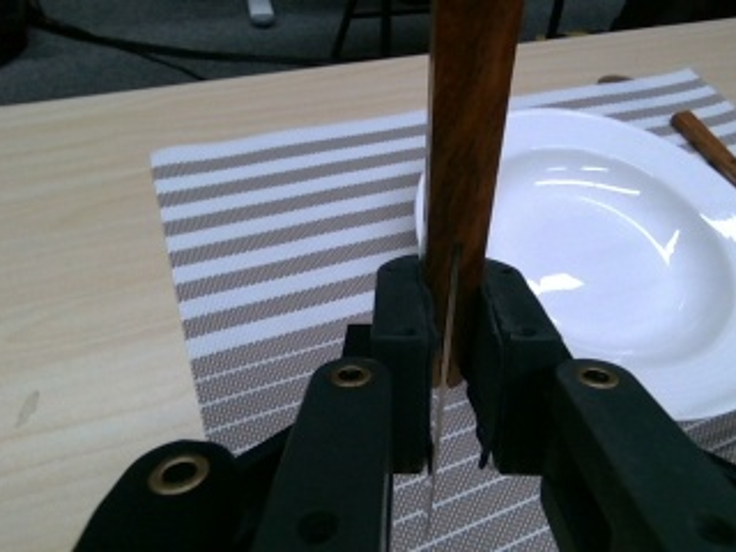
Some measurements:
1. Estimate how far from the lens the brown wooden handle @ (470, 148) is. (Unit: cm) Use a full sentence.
The estimated depth of the brown wooden handle @ (470, 148) from the camera is 7.4 cm.
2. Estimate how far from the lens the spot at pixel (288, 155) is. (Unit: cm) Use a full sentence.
The estimated depth of the spot at pixel (288, 155) from the camera is 33.2 cm.
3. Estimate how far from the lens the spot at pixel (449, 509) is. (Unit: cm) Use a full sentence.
The estimated depth of the spot at pixel (449, 509) from the camera is 21.4 cm.
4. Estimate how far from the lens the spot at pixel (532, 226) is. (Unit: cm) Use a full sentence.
The estimated depth of the spot at pixel (532, 226) from the camera is 29.8 cm.
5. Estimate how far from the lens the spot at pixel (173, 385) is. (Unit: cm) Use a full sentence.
The estimated depth of the spot at pixel (173, 385) from the camera is 24.1 cm.
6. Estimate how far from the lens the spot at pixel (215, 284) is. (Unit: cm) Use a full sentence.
The estimated depth of the spot at pixel (215, 284) from the camera is 27.3 cm.
